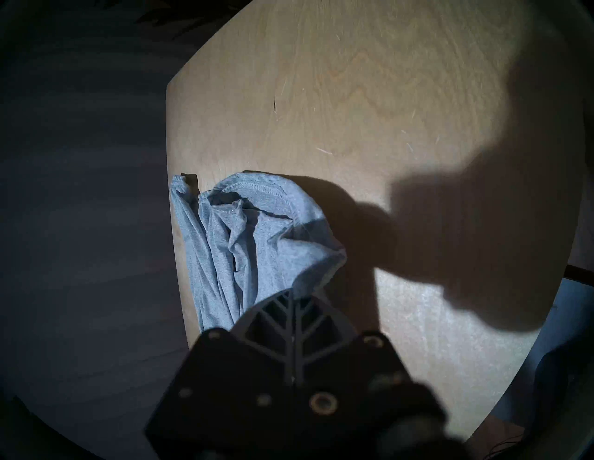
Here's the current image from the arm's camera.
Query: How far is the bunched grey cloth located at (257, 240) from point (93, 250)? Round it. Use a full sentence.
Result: The actual distance between the bunched grey cloth located at (257, 240) and point (93, 250) is close to 0.98 meters.
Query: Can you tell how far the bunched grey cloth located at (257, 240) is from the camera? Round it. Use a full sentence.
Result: The bunched grey cloth located at (257, 240) is at a depth of 0.20 meters.
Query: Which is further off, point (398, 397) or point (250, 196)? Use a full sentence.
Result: From the camera's viewpoint, the farther of point (398, 397) and point (250, 196) is point (250, 196).
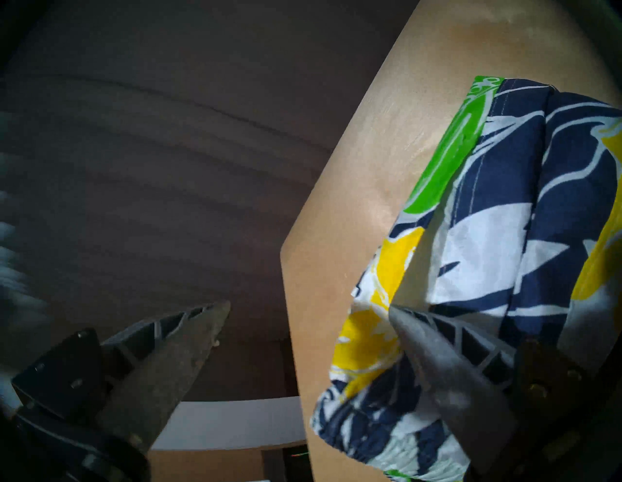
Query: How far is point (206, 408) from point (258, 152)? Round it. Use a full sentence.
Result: The actual distance between point (206, 408) and point (258, 152) is close to 1.11 meters.
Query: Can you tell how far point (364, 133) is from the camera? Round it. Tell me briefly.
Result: Point (364, 133) is at a depth of 0.30 meters.
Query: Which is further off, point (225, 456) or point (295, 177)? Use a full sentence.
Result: From the camera's viewpoint, the farther of point (225, 456) and point (295, 177) is point (225, 456).
